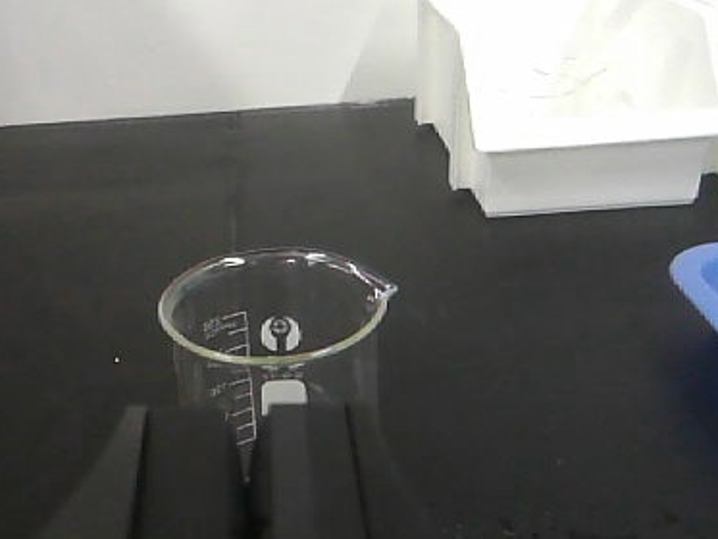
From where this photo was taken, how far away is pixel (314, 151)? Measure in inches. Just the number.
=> 28.3
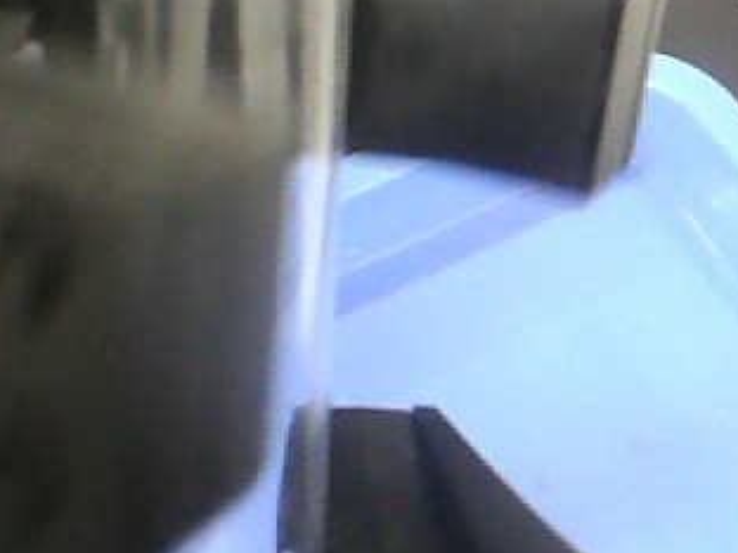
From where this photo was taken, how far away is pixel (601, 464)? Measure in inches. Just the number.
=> 14.3
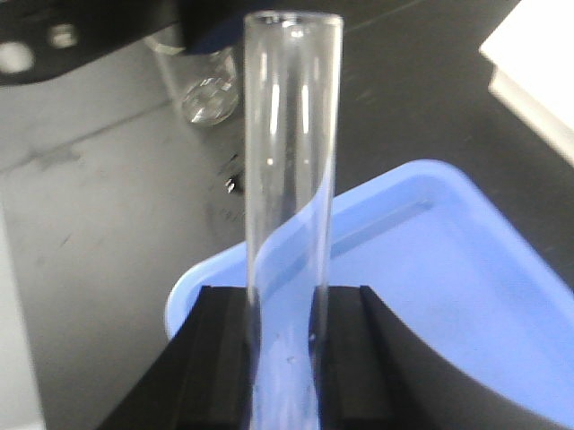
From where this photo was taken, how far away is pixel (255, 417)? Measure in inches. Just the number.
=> 4.3
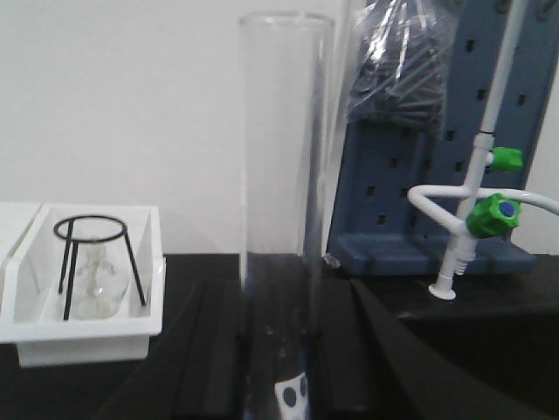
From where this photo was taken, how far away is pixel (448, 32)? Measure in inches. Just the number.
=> 27.0
